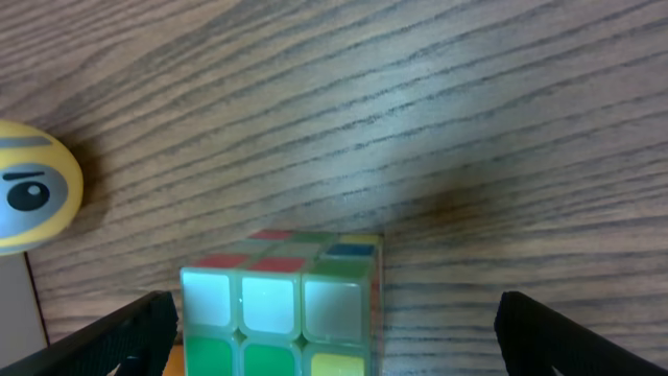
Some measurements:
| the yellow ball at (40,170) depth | 0.136 meters |
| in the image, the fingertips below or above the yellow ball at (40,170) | below |
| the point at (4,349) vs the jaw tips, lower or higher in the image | lower |
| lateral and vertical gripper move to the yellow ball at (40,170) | 0.118 meters left, then 0.020 meters up |
